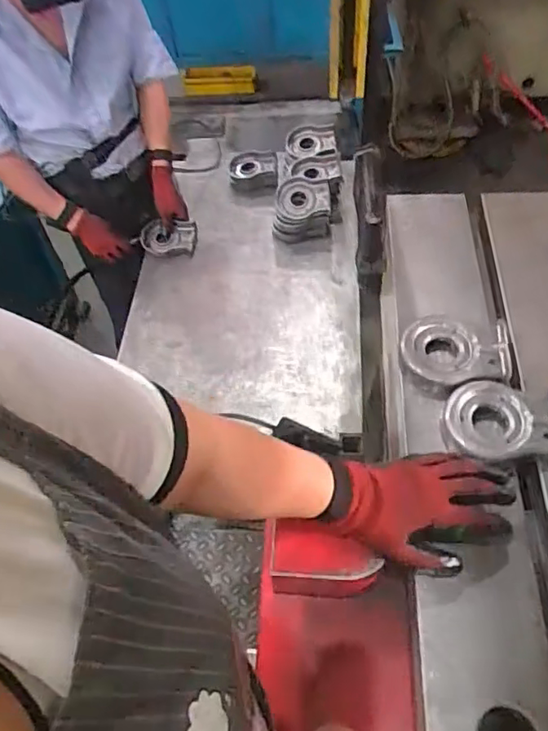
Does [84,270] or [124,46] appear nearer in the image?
[124,46]

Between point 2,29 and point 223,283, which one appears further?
point 223,283

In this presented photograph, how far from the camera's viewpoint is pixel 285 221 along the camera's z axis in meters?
1.36

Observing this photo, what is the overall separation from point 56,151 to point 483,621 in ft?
3.98

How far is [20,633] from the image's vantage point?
0.680ft

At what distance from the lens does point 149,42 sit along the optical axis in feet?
4.14

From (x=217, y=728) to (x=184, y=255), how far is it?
120.2 cm

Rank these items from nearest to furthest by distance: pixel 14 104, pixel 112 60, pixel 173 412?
1. pixel 173 412
2. pixel 14 104
3. pixel 112 60

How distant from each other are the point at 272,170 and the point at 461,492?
3.684 feet

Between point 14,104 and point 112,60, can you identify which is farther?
point 112,60

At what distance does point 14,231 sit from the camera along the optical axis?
139.3cm

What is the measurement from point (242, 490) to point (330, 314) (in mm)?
864

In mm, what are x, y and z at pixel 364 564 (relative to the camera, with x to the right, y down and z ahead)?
(88, 192, 555)

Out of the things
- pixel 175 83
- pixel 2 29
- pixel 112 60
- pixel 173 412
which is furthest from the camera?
pixel 175 83

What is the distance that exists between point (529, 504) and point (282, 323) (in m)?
0.70

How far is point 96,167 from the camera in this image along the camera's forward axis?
128.7 cm

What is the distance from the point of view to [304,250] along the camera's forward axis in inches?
53.97

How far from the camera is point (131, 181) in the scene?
1.32 meters

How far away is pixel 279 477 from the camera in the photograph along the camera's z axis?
445 mm

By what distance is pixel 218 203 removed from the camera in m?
1.52

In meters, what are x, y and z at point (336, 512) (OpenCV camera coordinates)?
(0.057, 0.135, 0.528)

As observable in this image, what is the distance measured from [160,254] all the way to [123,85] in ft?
1.25

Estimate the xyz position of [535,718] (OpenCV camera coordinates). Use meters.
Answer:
(0.227, 0.307, 0.499)
